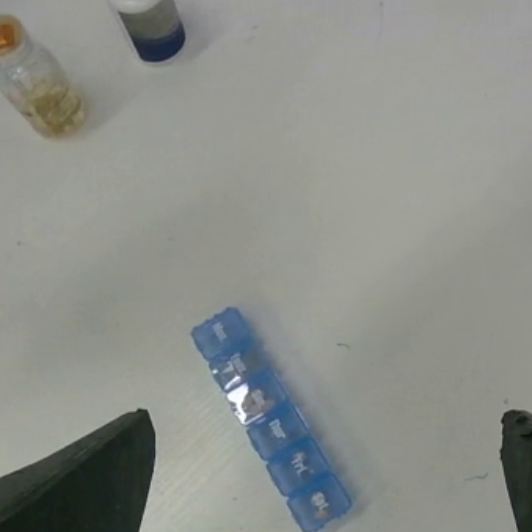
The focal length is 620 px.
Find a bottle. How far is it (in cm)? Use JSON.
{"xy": [29, 76], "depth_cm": 46.3}
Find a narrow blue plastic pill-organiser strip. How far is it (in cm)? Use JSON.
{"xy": [319, 499], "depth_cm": 41.0}
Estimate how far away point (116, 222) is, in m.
0.500
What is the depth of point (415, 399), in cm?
44.7
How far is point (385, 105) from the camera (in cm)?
51.4
